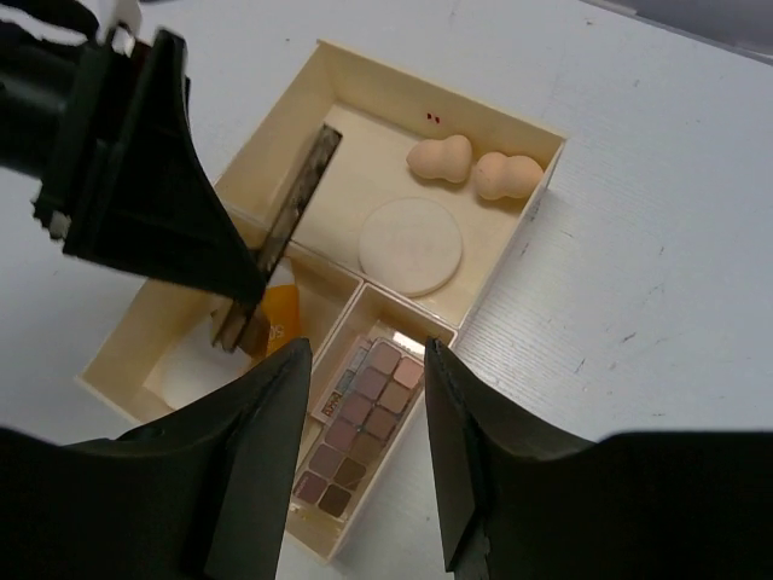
* **measured fingertip distance to the long brown-pink palette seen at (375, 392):** 21 centimetres.
